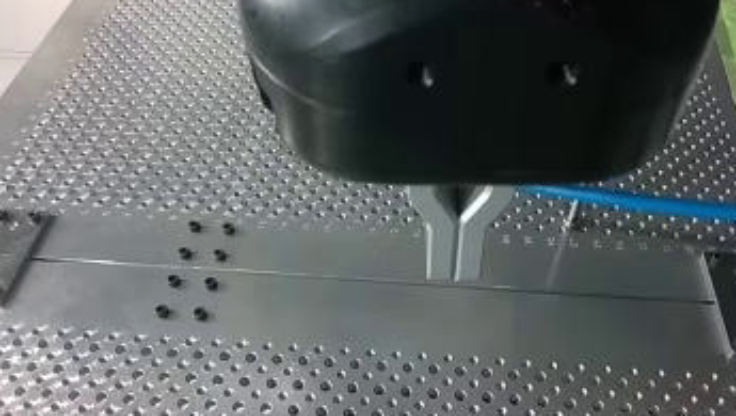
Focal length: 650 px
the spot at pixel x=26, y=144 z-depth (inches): 26
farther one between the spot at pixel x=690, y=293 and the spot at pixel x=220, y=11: spot at pixel x=220, y=11
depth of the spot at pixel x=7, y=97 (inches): 28
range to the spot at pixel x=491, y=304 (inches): 21
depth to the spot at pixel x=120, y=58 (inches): 30
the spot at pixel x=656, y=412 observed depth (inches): 18
